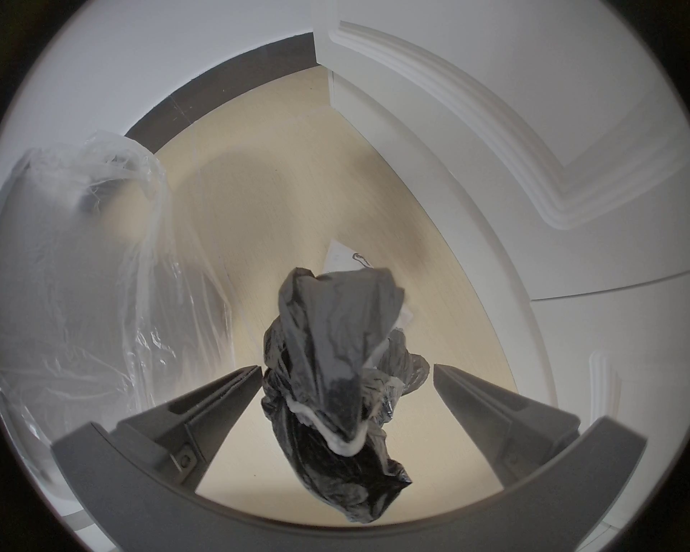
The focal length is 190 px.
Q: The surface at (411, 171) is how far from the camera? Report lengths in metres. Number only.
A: 0.197
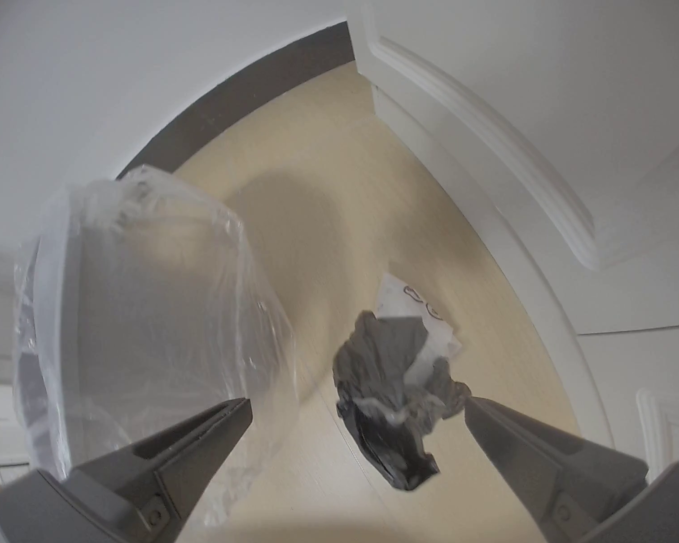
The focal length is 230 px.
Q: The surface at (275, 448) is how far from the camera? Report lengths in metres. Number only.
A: 0.251
